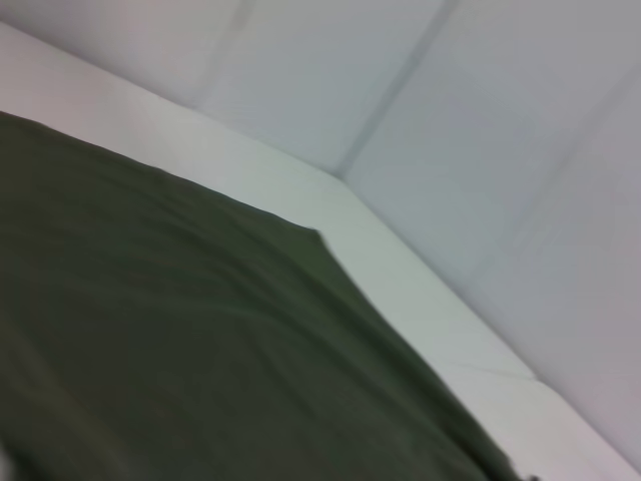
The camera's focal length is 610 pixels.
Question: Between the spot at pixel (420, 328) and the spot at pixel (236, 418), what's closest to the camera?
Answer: spot at pixel (236, 418)

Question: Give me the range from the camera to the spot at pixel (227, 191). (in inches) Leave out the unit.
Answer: 30.4

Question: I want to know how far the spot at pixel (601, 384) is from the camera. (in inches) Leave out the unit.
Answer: 34.8

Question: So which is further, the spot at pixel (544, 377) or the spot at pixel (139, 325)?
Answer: spot at pixel (544, 377)

